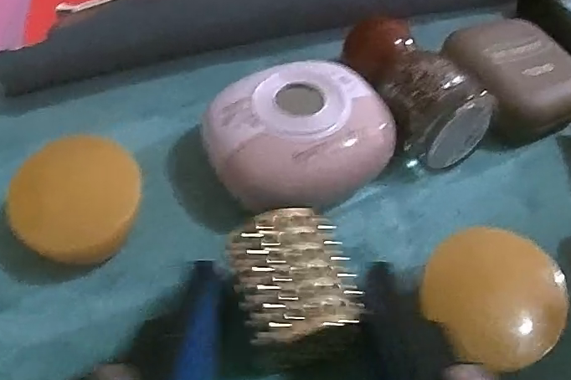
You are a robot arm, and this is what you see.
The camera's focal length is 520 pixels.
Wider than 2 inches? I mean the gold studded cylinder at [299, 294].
No
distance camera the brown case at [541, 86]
6.2 inches
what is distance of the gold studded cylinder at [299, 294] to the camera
4.2 inches
